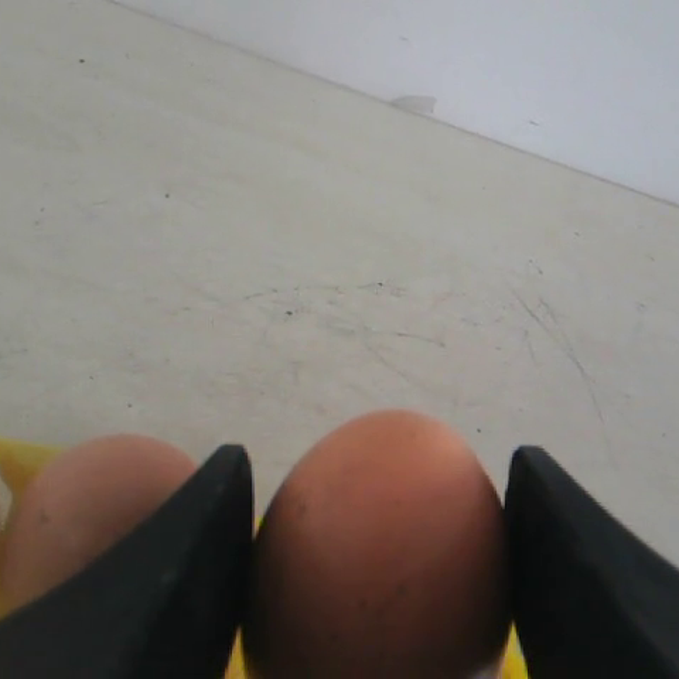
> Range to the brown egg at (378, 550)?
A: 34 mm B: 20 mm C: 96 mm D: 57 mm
C: 96 mm
